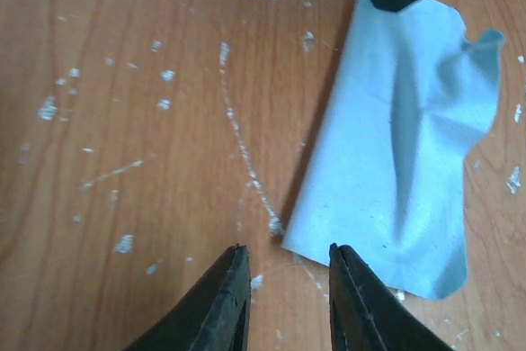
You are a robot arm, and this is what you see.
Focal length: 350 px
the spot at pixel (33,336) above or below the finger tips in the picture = Below
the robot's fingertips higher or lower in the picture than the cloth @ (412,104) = Lower
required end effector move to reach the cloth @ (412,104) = Right 0.051 meters, up 0.023 meters, forward 0.068 meters
